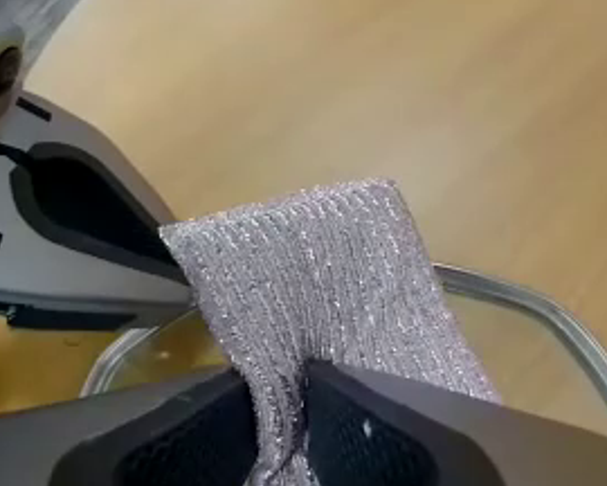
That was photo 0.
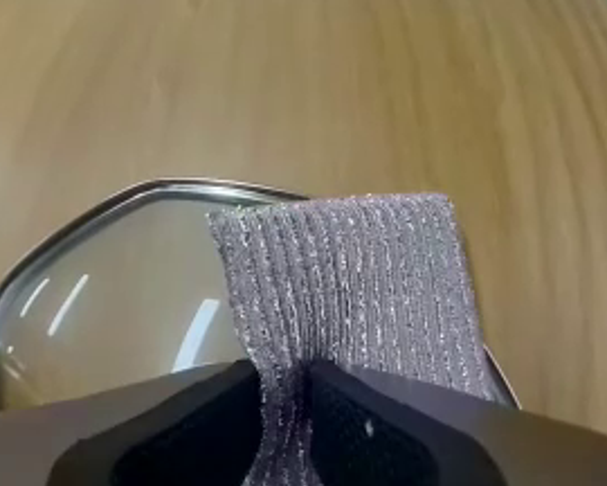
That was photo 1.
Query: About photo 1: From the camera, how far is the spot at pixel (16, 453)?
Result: 4.6 cm
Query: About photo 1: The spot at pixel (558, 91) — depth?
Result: 17.0 cm
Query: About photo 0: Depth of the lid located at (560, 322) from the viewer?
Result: 13.8 cm
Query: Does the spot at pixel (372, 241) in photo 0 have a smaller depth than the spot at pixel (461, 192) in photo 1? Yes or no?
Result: yes
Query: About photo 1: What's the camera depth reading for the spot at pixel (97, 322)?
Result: 16.3 cm
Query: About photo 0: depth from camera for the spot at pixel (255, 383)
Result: 9.9 cm
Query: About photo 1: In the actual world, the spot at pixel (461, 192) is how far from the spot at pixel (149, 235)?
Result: 16.3 cm
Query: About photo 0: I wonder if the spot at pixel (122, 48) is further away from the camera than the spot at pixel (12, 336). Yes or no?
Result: yes
